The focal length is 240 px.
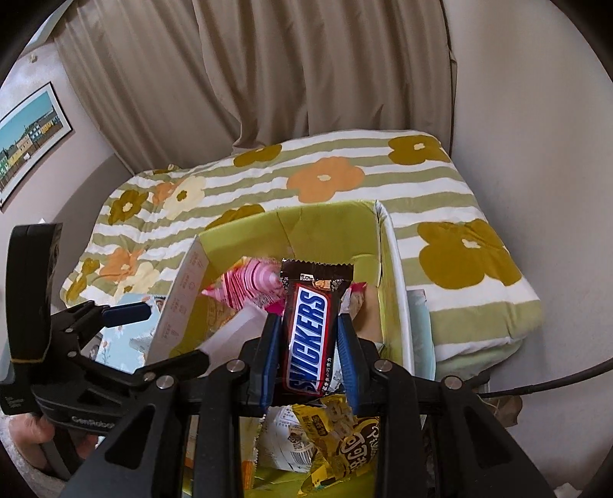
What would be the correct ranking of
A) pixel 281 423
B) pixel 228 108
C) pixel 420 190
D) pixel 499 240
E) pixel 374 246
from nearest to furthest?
pixel 281 423 → pixel 374 246 → pixel 499 240 → pixel 420 190 → pixel 228 108

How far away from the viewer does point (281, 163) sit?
38.21 inches

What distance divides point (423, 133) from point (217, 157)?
1228 millimetres

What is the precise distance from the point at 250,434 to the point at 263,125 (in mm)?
1338

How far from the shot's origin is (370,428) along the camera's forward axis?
136mm

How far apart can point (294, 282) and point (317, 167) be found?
0.837 meters

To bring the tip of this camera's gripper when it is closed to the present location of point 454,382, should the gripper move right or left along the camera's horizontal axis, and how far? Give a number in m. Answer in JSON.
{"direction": "right", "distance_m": 0.051}

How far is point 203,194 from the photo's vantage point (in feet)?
3.276

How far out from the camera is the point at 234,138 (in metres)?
1.239

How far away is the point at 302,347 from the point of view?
107 millimetres

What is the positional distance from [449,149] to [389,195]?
692mm

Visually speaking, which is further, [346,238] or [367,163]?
[367,163]

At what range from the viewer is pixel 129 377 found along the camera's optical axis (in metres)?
0.082

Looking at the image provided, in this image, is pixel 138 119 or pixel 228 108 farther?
pixel 138 119

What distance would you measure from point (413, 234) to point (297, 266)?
503mm

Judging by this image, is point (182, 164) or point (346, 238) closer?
point (346, 238)

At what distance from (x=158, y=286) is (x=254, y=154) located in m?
0.782

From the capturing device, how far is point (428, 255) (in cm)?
48.4

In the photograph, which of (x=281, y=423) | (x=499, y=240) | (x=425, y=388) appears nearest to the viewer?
(x=425, y=388)

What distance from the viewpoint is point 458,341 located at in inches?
14.25

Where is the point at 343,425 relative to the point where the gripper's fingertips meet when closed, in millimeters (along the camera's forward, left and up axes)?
(3, -24, -76)

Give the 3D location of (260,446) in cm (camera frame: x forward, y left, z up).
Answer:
(16.0, 4.2, -16.5)

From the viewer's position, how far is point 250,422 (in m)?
0.153

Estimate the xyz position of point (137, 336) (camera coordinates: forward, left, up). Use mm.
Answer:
(378, 355, -154)

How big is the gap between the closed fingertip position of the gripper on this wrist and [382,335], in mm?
175

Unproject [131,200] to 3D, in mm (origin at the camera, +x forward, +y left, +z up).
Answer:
(1096, 1071, 374)

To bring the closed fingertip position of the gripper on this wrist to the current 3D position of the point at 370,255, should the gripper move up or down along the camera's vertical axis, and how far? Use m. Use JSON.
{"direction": "up", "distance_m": 0.045}
